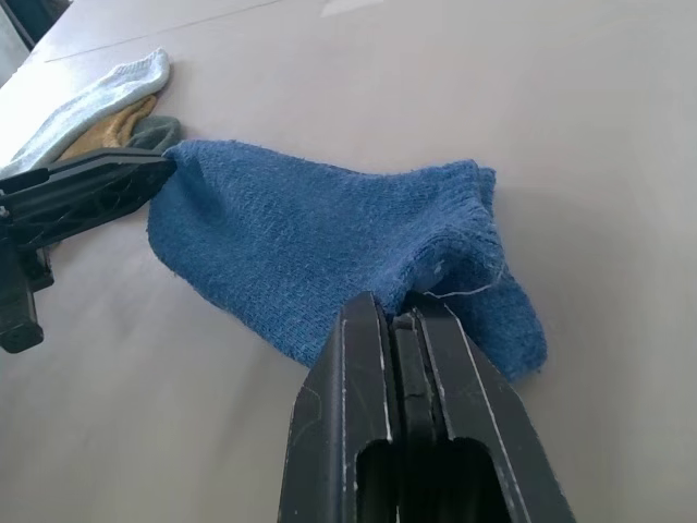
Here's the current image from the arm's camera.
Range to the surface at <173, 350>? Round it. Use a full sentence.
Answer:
The photo places the surface at <173, 350> at a depth of 0.19 meters.
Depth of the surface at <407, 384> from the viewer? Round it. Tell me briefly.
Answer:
The surface at <407, 384> sits 0.06 meters from the camera.
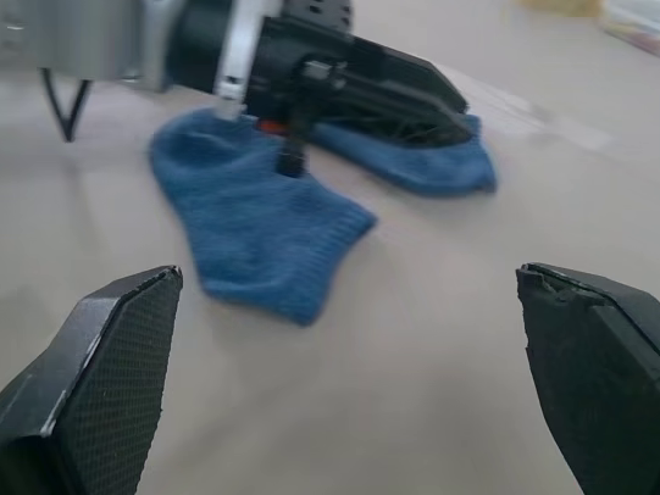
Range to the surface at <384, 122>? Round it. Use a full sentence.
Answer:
The photo places the surface at <384, 122> at a depth of 0.21 meters.
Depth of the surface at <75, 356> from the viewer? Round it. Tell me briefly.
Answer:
The surface at <75, 356> sits 0.06 meters from the camera.
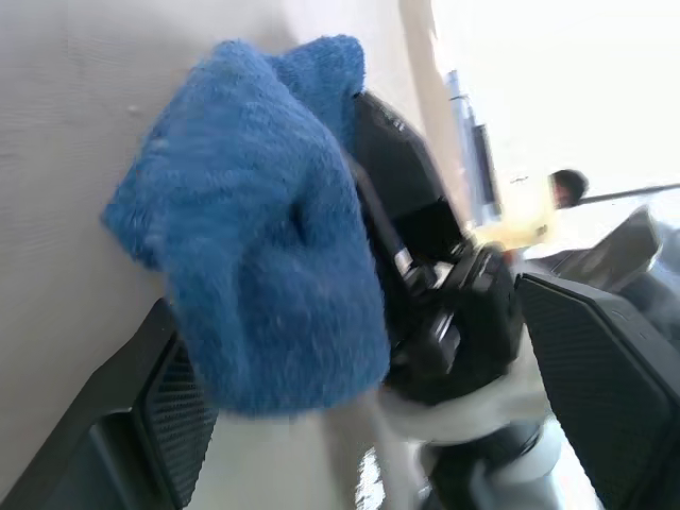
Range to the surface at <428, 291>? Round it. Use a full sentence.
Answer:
The photo places the surface at <428, 291> at a depth of 0.13 meters.
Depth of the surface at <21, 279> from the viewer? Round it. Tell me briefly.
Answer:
The surface at <21, 279> sits 0.07 meters from the camera.
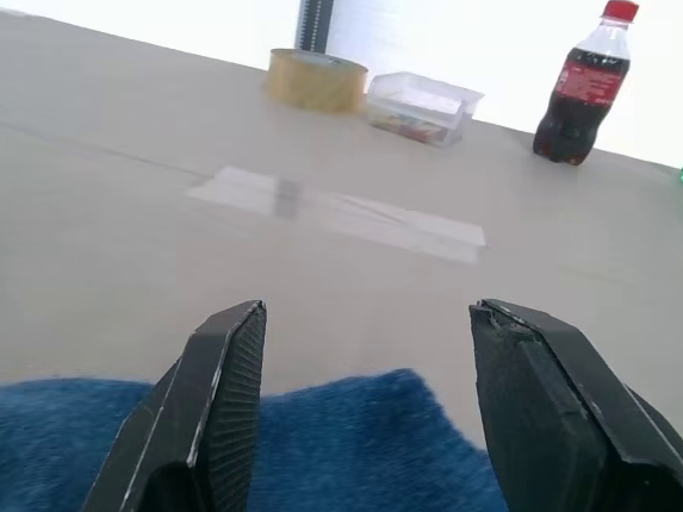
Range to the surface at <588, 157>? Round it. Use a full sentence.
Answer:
The photo places the surface at <588, 157> at a depth of 0.55 meters.
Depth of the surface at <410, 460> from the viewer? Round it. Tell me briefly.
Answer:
The surface at <410, 460> sits 0.12 meters from the camera.
